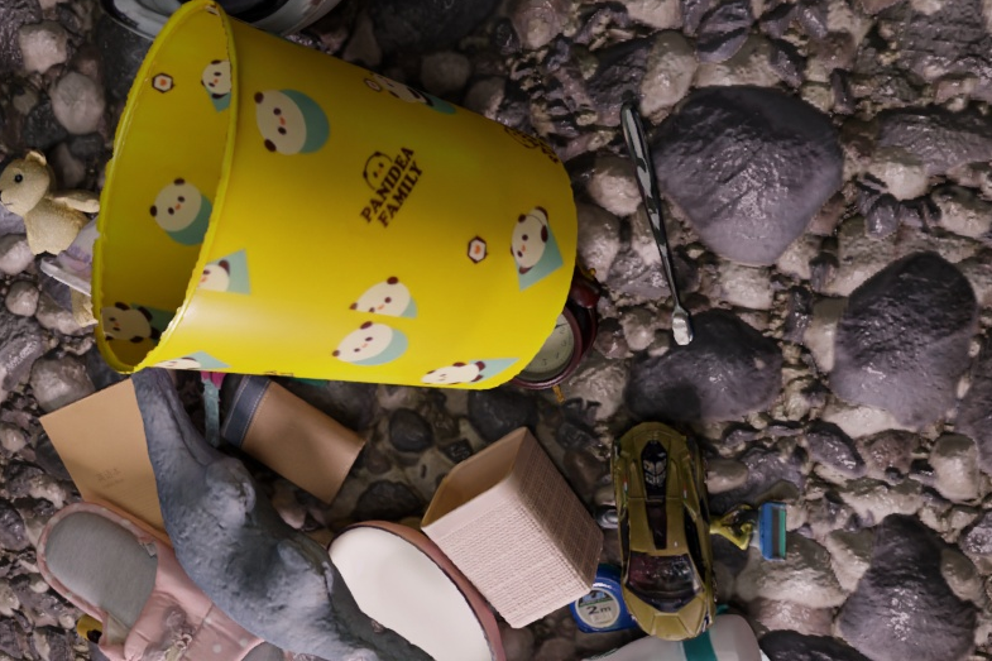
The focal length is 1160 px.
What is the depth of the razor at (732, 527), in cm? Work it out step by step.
Edges: (596, 522), (787, 522)
Real size parallel to the image plane ≈ 14.4 cm
Size in pixels = 787 - 596 = 191 px
Depth = focal length · real size / size in pixels = 1160 · 14.4 / 191 = 87.5 cm
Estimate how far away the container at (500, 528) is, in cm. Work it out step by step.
Edges: (462, 460), (567, 606)
Real size parallel to the image plane ≈ 13.8 cm
Size in pixels = √((567 - 462)² + (606 - 460)²) = 180 px
Depth = focal length · real size / size in pixels = 1160 · 13.8 / 180 = 88.9 cm
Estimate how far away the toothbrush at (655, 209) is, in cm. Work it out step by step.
Edges: (627, 101), (687, 344)
Real size parallel to the image plane ≈ 17.9 cm
Size in pixels = √((687 - 627)² + (344 - 101)²) = 250 px
Depth = focal length · real size / size in pixels = 1160 · 17.9 / 250 = 83.1 cm
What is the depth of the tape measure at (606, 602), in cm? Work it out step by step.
Edges: (600, 564), (621, 631)
Real size parallel to the image plane ≈ 5.6 cm
Size in pixels = √((621 - 600)² + (631 - 564)²) = 70 px
Depth = focal length · real size / size in pixels = 1160 · 5.6 / 70 = 92.8 cm
